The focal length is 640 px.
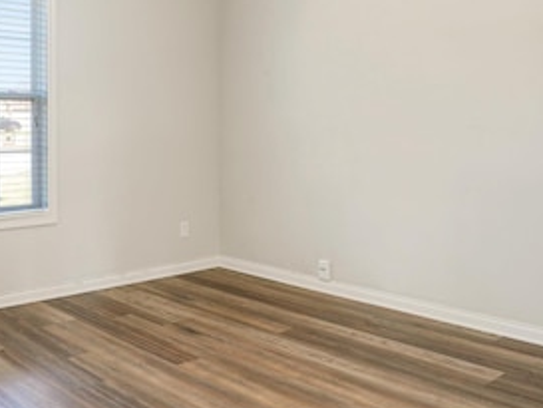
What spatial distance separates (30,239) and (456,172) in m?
2.72

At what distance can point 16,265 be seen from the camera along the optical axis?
4.09 m

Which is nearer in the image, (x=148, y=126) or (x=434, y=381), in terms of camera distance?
(x=434, y=381)

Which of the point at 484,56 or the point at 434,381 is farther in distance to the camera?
the point at 484,56

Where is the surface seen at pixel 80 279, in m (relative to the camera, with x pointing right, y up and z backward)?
(-1.36, -0.54, -4.49)

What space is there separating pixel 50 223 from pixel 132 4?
1.74 meters

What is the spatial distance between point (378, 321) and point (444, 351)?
1.76 feet

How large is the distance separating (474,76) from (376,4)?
807 mm

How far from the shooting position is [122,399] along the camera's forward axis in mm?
2813

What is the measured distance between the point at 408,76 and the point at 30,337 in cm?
279

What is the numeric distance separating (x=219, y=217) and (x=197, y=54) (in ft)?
4.52

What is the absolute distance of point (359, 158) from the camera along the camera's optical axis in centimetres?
455

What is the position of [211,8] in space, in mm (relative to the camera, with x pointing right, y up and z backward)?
(-494, 1626, -5229)

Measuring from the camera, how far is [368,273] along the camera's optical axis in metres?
4.58

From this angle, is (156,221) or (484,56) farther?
(156,221)

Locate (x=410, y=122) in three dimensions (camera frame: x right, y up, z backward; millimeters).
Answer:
(854, 532, -4282)

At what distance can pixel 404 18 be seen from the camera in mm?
4217

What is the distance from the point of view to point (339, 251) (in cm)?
471

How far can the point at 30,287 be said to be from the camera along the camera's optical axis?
13.7 ft

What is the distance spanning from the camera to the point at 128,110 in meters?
4.68

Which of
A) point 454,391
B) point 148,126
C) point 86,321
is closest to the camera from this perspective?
point 454,391

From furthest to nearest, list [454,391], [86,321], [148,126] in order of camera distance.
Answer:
1. [148,126]
2. [86,321]
3. [454,391]

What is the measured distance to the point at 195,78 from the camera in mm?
5159
